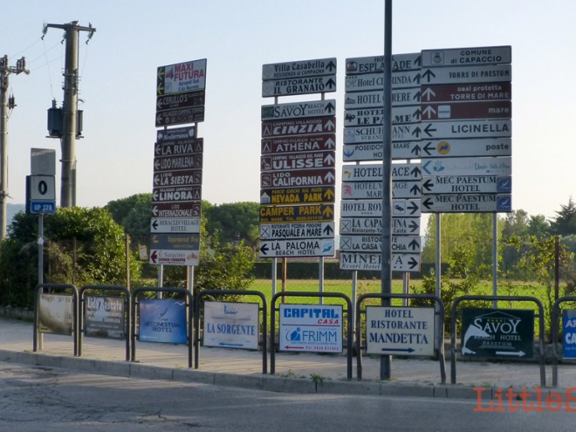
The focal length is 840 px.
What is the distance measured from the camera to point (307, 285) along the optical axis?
35183 mm

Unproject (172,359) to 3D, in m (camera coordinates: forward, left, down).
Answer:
(13.14, 1.79, 2.21)

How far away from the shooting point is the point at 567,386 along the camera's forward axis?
10.5 metres

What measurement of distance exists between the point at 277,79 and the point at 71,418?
8.01 metres

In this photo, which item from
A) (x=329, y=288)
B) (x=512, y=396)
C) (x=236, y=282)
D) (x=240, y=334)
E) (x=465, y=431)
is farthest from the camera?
(x=329, y=288)

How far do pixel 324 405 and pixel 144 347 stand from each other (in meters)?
5.63

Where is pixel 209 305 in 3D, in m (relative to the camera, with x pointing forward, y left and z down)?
(12.26, 1.13, 1.29)

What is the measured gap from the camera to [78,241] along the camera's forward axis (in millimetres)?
19459

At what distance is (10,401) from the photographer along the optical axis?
10030mm

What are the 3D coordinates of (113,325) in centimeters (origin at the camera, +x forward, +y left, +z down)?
(1312, 269, 168)

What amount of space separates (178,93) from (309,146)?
9.05 ft

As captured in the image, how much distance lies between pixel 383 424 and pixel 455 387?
6.84 ft

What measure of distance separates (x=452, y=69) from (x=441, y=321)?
4.87 metres

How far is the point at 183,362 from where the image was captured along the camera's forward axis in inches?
503

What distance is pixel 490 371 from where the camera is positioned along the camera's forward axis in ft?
38.3

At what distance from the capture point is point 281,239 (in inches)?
588

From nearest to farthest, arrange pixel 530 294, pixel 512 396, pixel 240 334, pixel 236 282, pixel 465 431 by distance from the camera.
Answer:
pixel 465 431 → pixel 512 396 → pixel 240 334 → pixel 530 294 → pixel 236 282

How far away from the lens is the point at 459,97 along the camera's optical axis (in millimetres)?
13695

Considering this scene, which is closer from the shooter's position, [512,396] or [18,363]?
[512,396]

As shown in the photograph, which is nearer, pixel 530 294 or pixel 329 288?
pixel 530 294

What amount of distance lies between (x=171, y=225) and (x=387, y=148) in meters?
5.72

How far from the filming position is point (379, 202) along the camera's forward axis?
579 inches

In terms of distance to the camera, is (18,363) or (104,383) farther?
(18,363)
